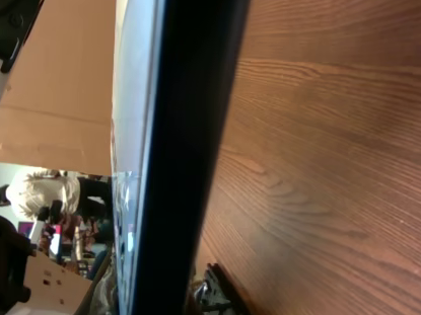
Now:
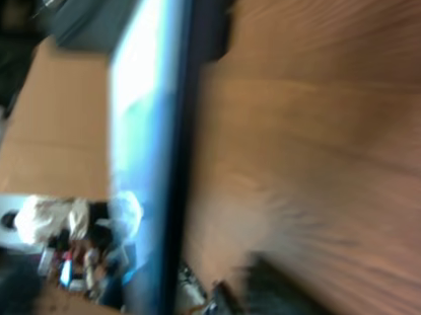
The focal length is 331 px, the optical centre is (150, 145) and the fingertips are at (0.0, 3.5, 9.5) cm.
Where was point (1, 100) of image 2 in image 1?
[0, 52]
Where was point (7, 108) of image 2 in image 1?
[8, 61]
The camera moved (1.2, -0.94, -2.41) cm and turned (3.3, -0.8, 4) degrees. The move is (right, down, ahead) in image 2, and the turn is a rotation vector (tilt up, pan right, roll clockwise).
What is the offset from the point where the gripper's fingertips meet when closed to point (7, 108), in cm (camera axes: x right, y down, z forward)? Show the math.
In image 1: (8, 61)
Lens distortion: small
Corrected for the turn = (8, 61) rotated by (-3.3, 0.8, -4) degrees = (10, 91)
Shift in y = 91 - 108 = -17 px
Pixels from centre = 91 - 145 = -54 px
Depth = (focal length × move down - pixels from centre × move ahead) / shift = (331 × (-0.94) - (-54) × (-2.41)) / (-17) = (-311.14 - 130.14) / (-17) = -441.28 / (-17) = 26.0 cm
Right of the camera = (x - centre x) × depth / focal length = (7 - 150) × 26.0 / 331 = -11.2 cm
Down from the camera = (y - centre y) × depth / focal length = (108 - 145) × 26.0 / 331 = -2.9 cm
Offset = (right, down, depth) - fingertips = (-11.2, -2.9, 26.0) - (0.0, 3.5, 9.5) = (-11.2, -6.4, 16.5) cm
Would the fingertips close on that exact spot? no
